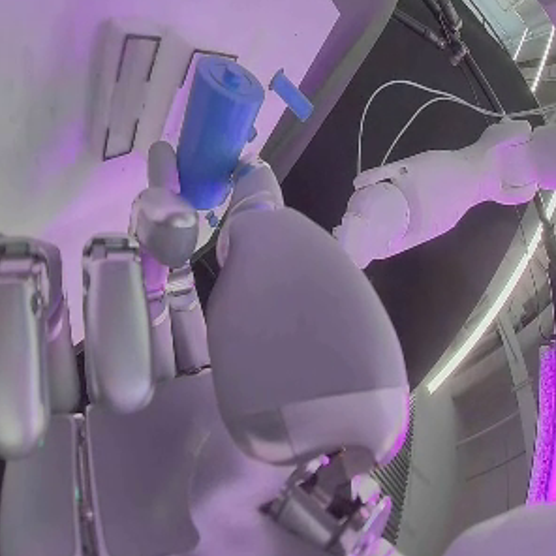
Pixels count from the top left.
When pixel (21, 25) and pixel (76, 243) are compared by distance to the camera, the closer is pixel (21, 25).
Judging by eye, pixel (288, 138) is 432 millimetres from the camera.
The actual distance between pixel (32, 216) and pixel (76, 243) is close to 50 millimetres.
